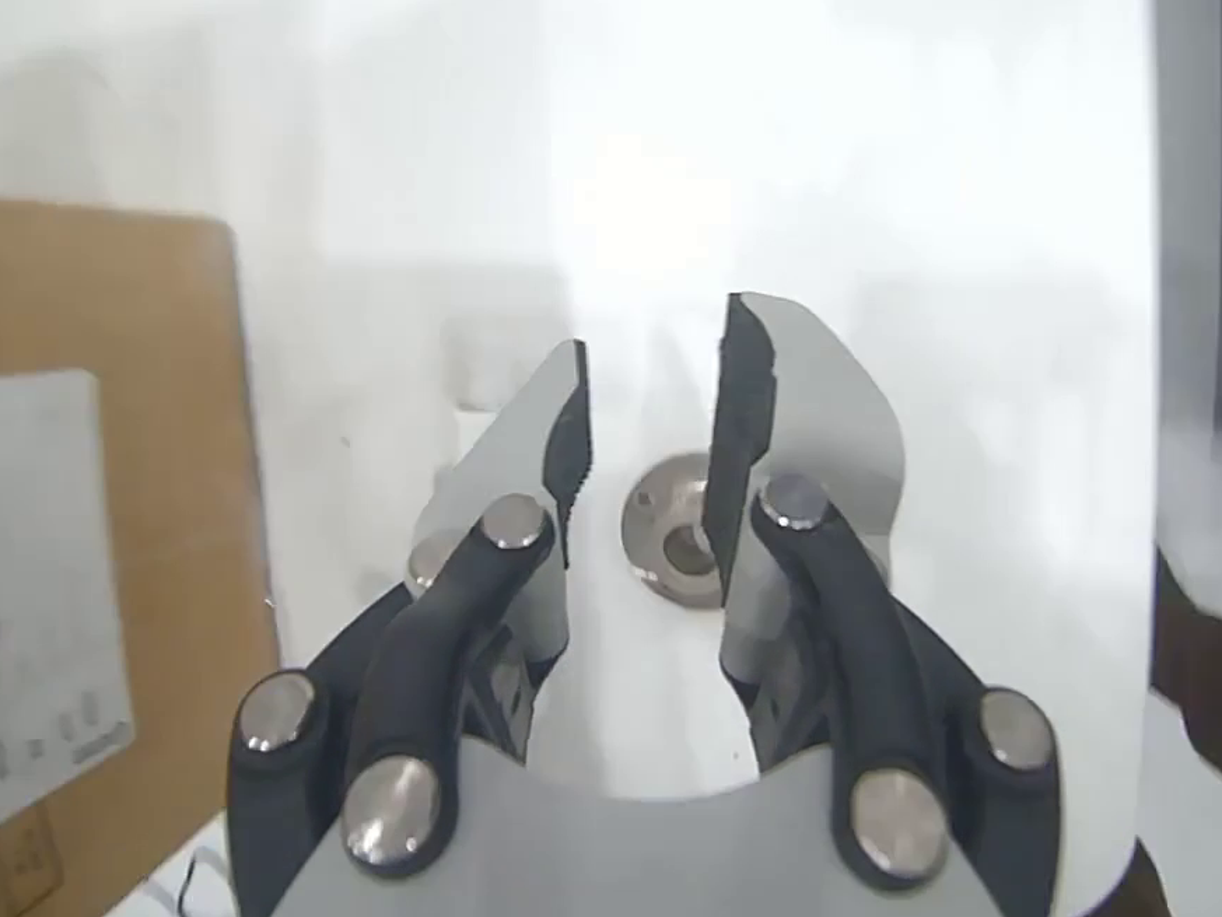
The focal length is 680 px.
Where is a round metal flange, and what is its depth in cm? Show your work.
Position in the image: (664, 511)
Endpoints: (661, 463), (675, 602)
Size in pixels = √((675 - 661)² + (602 - 463)²) = 140 px
Physical size ≈ 4.6 cm
Distance = focal length × physical size / size in pixels = 680 × 4.6 / 140 = 22.3 cm
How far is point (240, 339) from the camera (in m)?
0.268
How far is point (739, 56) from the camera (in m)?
0.216
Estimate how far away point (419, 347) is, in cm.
25.5
